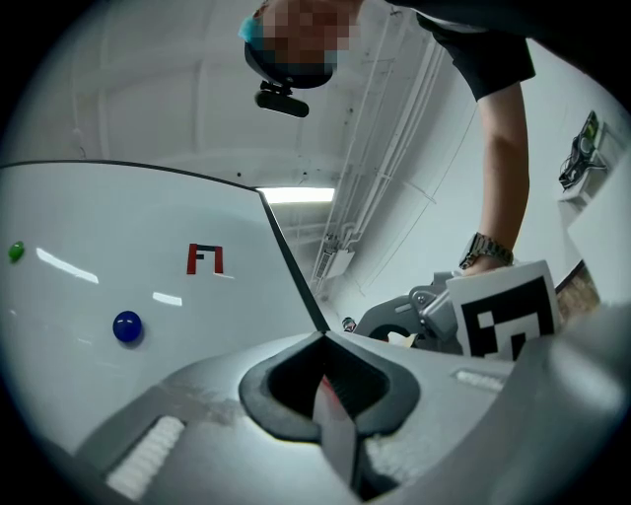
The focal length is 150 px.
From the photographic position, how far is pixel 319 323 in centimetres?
19.9

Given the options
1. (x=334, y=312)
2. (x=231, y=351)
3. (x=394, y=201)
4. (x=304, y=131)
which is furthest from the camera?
(x=334, y=312)

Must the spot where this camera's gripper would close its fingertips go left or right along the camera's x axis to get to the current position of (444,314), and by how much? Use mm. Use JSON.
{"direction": "right", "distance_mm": 76}

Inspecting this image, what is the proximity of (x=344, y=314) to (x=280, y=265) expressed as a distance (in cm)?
461.2

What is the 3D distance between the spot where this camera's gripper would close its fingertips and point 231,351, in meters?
0.102

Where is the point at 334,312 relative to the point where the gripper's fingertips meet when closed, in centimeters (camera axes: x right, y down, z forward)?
(46.8, 177.2, 457.7)

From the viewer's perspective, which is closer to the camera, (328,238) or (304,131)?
(304,131)

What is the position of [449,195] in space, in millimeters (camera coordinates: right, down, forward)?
(1775, -838, 1591)

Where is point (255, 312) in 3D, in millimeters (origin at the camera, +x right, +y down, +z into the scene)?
(-77, 67, 163)

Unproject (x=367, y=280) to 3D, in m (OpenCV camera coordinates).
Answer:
(1.095, 0.563, 3.355)

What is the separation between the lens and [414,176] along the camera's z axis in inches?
77.27

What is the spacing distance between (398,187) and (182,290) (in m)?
2.870

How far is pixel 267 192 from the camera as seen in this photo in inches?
58.66

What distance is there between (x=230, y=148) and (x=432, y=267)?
347.9 centimetres

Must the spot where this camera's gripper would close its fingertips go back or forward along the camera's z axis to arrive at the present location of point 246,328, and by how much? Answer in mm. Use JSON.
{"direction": "forward", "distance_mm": 33}

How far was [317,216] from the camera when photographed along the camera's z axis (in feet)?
9.837

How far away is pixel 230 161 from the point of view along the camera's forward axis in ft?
5.647

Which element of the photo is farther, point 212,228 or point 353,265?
point 353,265

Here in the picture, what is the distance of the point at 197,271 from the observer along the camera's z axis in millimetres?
154

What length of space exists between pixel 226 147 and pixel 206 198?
7.122 feet

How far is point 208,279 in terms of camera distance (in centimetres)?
15.7

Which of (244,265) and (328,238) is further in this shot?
(328,238)

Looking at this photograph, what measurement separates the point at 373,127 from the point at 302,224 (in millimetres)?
2091

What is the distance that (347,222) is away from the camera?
2965 millimetres

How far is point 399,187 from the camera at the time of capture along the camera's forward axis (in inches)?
88.02

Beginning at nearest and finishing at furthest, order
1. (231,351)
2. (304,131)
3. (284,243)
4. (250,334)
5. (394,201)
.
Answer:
(231,351)
(250,334)
(284,243)
(304,131)
(394,201)

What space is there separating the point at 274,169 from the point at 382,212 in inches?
80.69
